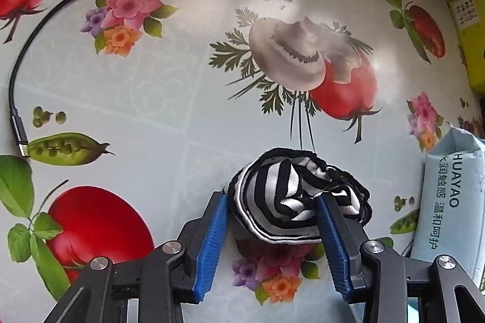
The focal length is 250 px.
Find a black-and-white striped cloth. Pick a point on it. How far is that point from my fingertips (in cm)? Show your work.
Where the fingertips would meet: pixel (269, 200), depth ≈ 13.1 cm
Black-and-white striped cloth: pixel (272, 195), depth ≈ 11.1 cm
Ahead = object depth - fingertip depth = 11.1 - 13.1 = -2.0 cm
Right of the fingertips ≈ 0.1 cm
Down from the fingertips ≈ -0.8 cm
Straight-line distance = sqrt(ahead^2 + right^2 + down^2) = sqrt((-2.0)^2 + 0.1^2 + (-0.8)^2) = 2.2 cm
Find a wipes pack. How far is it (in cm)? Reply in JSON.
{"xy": [464, 203], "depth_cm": 13.7}
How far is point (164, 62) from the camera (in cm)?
13.0
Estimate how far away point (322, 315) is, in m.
0.138
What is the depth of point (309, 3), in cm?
17.3
